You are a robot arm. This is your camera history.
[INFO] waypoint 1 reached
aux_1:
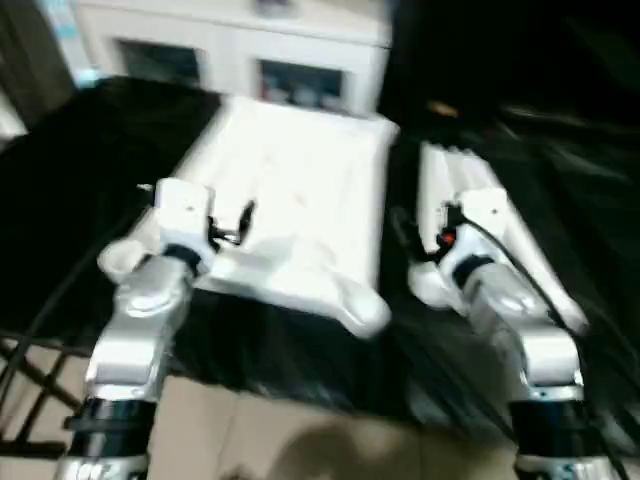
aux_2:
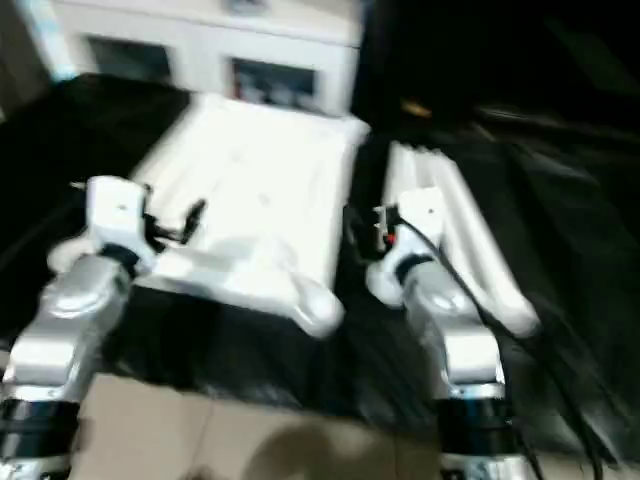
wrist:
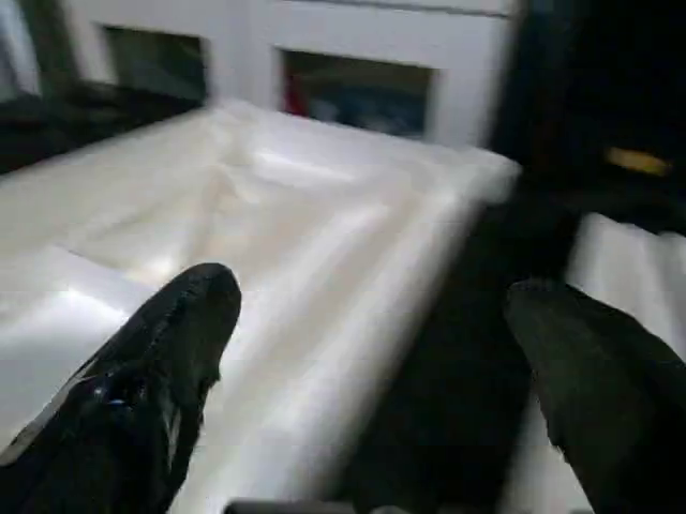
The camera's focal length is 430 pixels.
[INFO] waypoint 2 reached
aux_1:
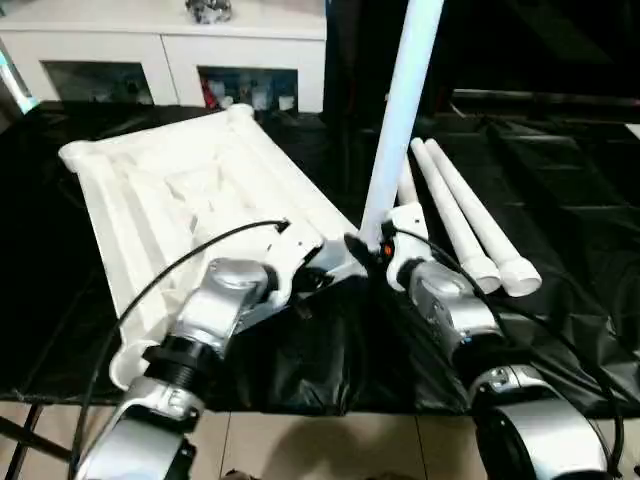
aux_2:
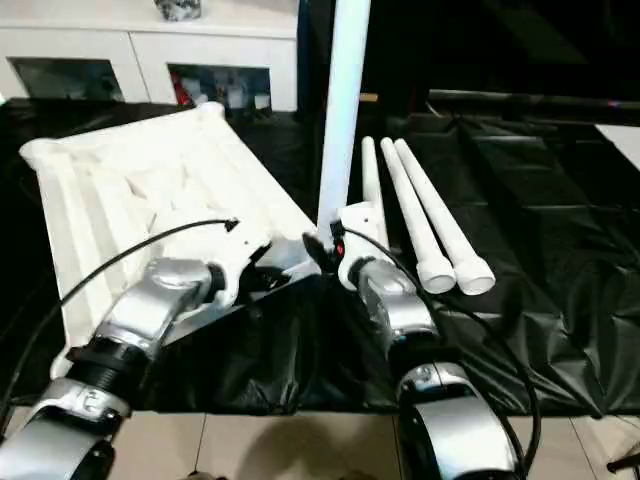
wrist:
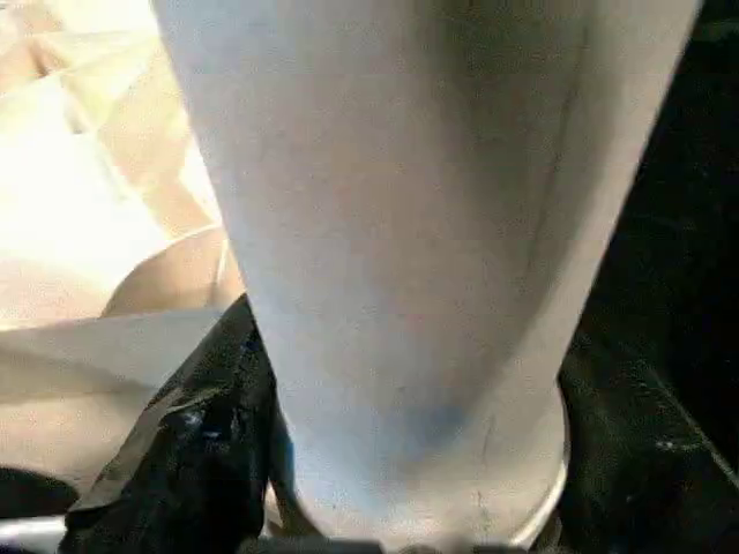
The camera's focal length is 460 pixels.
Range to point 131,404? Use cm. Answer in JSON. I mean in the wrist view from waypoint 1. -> {"result_cm": 6.5}
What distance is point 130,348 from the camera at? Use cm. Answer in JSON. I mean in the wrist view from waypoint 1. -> {"result_cm": 7.1}
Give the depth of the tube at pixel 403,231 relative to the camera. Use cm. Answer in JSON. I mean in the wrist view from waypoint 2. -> {"result_cm": 4.5}
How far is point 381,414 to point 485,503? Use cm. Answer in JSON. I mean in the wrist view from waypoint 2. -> {"result_cm": 2.8}
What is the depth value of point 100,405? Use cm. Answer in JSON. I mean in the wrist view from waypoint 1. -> {"result_cm": 6.1}
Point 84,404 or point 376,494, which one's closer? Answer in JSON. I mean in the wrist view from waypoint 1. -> {"result": "point 84,404"}
